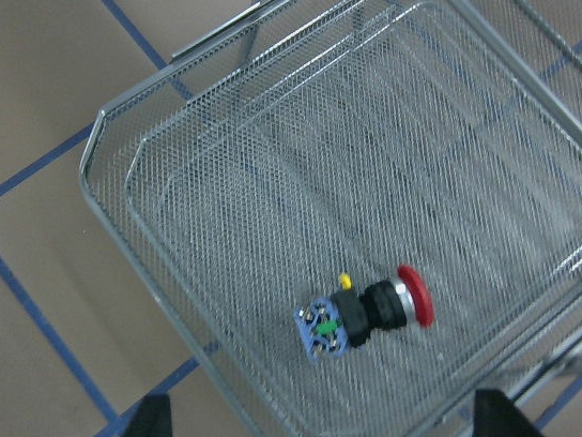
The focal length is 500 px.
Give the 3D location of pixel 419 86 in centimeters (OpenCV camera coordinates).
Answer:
(13.0, -13.3, 50.5)

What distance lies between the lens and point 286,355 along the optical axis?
0.427m

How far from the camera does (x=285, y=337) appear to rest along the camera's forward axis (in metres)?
0.431

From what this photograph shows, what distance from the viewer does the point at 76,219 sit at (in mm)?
457

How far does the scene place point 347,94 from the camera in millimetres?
495

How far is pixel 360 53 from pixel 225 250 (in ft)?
0.791

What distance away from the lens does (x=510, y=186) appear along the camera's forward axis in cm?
48.6

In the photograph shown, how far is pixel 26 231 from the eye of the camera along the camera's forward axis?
0.452 metres

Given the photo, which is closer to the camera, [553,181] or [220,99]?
[220,99]

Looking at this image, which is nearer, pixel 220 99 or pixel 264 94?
pixel 220 99

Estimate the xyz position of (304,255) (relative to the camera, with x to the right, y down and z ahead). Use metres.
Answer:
(0.012, 0.034, 0.454)

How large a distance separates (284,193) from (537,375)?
0.860 feet

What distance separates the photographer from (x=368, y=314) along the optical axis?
0.977 ft

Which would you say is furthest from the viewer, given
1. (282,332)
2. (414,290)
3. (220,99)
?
(282,332)

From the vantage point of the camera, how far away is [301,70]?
49.3cm

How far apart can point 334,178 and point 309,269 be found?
0.297 ft

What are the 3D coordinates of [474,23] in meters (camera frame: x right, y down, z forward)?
(0.096, -0.102, 0.263)

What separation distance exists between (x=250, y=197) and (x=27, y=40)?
11.02 inches

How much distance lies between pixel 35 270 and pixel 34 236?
3.2 centimetres

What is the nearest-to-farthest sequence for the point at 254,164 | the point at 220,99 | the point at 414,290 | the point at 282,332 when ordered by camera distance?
the point at 414,290, the point at 220,99, the point at 282,332, the point at 254,164

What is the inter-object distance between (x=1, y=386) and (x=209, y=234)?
21.9cm

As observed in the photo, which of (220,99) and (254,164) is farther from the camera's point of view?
(254,164)

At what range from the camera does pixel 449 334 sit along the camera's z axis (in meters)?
0.447
